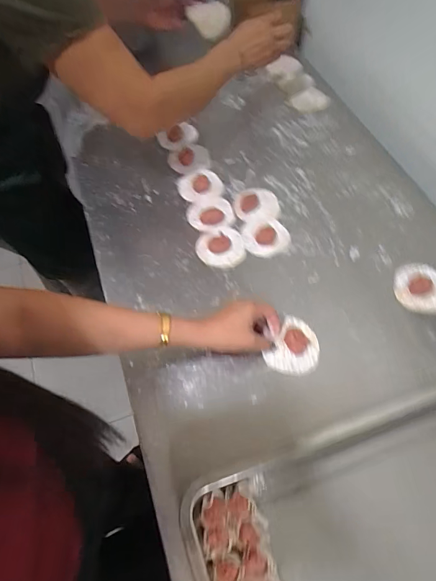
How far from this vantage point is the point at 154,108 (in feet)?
2.41

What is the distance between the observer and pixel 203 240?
655 mm

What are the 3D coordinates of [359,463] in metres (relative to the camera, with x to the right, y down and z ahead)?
(0.181, 0.220, 0.471)

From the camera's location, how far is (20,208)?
746 millimetres

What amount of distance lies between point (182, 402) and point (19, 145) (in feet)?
1.75

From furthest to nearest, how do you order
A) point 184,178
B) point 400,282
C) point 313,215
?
point 184,178, point 313,215, point 400,282

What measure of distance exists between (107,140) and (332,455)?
72.1 centimetres

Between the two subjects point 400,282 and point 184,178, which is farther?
point 184,178

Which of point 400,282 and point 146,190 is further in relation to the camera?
point 146,190

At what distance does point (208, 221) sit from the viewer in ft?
2.25

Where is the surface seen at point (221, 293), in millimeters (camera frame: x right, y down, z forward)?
(6, 5, 602)

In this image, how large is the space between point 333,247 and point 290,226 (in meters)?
0.09

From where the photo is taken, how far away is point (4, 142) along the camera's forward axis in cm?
64.2

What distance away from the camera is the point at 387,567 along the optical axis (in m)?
0.44

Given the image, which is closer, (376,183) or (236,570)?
(236,570)

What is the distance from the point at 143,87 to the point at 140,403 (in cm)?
55.6

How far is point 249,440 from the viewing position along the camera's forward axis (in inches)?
18.86

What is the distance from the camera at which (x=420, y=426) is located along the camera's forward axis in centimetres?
48.5

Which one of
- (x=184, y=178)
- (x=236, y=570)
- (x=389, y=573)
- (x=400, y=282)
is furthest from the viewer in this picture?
(x=184, y=178)

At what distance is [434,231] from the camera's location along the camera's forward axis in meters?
0.65

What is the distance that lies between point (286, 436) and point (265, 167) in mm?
526

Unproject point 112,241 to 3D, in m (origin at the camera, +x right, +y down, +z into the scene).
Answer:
(-0.189, -0.089, 0.664)

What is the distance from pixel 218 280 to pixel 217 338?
0.494 feet
